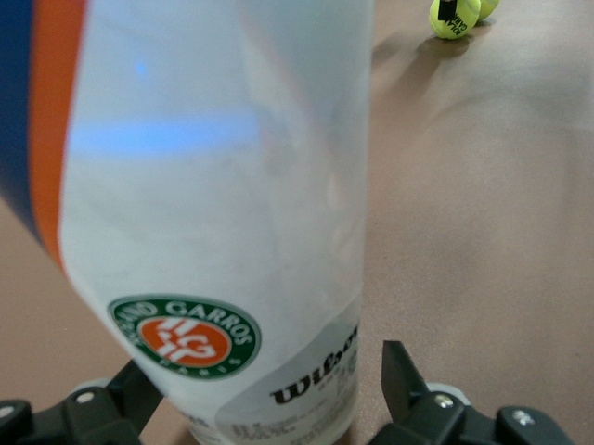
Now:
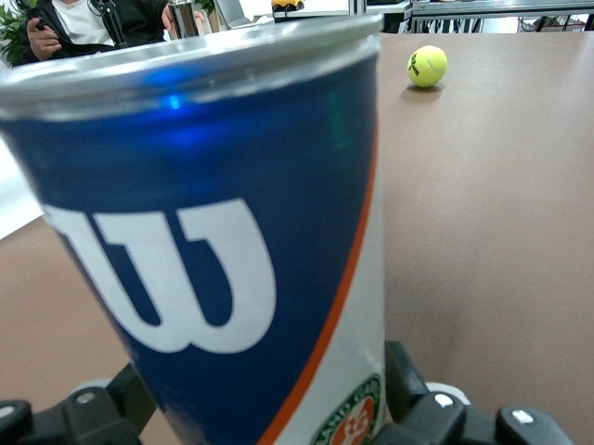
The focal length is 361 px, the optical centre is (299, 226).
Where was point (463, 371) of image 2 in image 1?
[503, 303]
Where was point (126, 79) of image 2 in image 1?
out of view
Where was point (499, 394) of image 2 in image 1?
[545, 329]
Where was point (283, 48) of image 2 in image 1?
out of view
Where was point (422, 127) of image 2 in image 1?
[466, 61]
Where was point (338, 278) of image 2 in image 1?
moved
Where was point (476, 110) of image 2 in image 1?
[530, 45]
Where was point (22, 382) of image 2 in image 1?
[23, 284]
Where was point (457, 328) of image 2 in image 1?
[498, 260]
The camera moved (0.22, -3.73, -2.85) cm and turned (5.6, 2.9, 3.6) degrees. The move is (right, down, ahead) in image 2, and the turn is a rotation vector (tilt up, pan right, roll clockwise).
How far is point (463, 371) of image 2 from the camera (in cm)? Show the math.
Same point in image 1: (503, 303)
Lens distortion: small
With the camera's turn undone = (503, 303) rotated by (-5.6, -2.9, -3.6) degrees = (490, 326)
Shift in y = 326 - 371 = -45 px
Pixels from centre = 326 - 226 = 100 px
Depth = (focal length * move down - pixels from centre * move ahead) / shift = (361 * (-3.73) - 100 * (-2.85)) / (-45) = (-1346.53 - (-285)) / (-45) = -1061.53 / (-45) = 23.6 cm
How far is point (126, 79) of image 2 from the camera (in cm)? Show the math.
Same point in image 1: out of view, so can't triangulate
Depth by eye ~ 5.5 cm
